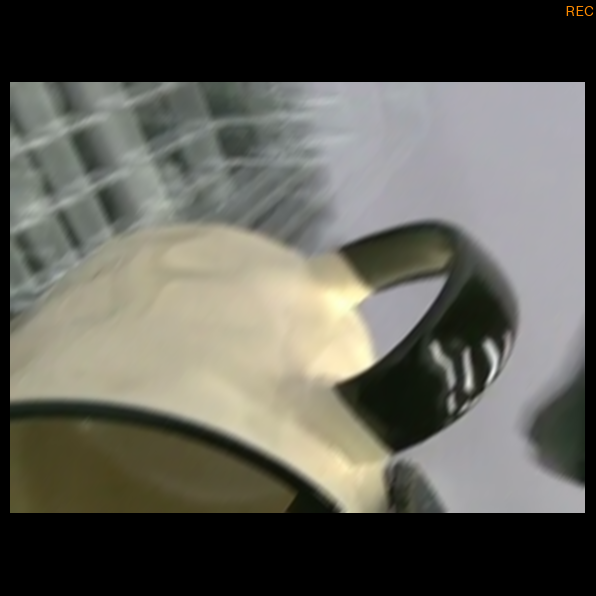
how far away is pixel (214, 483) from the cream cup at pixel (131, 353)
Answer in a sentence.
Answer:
From the cream cup at pixel (131, 353) to pixel (214, 483) it is 86 mm.
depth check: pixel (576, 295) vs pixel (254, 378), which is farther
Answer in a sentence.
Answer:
Between pixel (576, 295) and pixel (254, 378), the one lying at greater depth is pixel (576, 295).
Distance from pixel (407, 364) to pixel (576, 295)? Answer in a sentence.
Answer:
distance from pixel (576, 295) to pixel (407, 364) is roughly 683 mm
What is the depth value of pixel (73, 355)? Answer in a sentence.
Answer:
The range from the camera to pixel (73, 355) is 103 mm.
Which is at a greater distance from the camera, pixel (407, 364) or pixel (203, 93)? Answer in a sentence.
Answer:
In terms of distance to the camera, between pixel (407, 364) and pixel (203, 93) the larger belongs to pixel (203, 93).
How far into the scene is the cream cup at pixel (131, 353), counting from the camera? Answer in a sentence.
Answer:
Measured from the camera, the cream cup at pixel (131, 353) is 103 mm away.
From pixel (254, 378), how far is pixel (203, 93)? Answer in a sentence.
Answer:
The 3D distance between pixel (254, 378) and pixel (203, 93) comes to 437 mm.
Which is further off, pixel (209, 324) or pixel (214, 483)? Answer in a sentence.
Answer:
In terms of distance to the camera, between pixel (209, 324) and pixel (214, 483) the larger belongs to pixel (214, 483).
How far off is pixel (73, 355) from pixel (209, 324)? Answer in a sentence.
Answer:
The direct distance between pixel (209, 324) and pixel (73, 355) works out to 21 mm.
